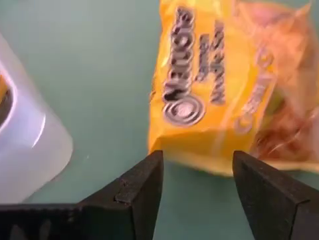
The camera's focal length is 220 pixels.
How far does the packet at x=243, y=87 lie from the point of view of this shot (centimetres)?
10.7 cm
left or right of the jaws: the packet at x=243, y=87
right
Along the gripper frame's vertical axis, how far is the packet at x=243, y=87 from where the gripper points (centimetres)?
up: 3.5 cm
